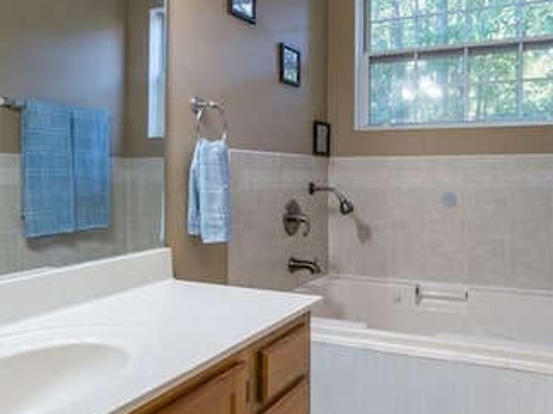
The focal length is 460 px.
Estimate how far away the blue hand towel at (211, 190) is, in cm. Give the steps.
Endpoints: (207, 138), (207, 244)
True size ≈ 37.8 cm
Size in the image = 244 − 138 = 106 px
Distance = focal length × true size ÷ size in the image = 460 × 37.8 ÷ 106 = 164.0 cm
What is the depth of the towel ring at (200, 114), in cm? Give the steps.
Endpoints: (200, 98), (200, 137)
True size ≈ 15.1 cm
Size in the image = 137 − 98 = 39 px
Distance = focal length × true size ÷ size in the image = 460 × 15.1 ÷ 39 = 178.1 cm
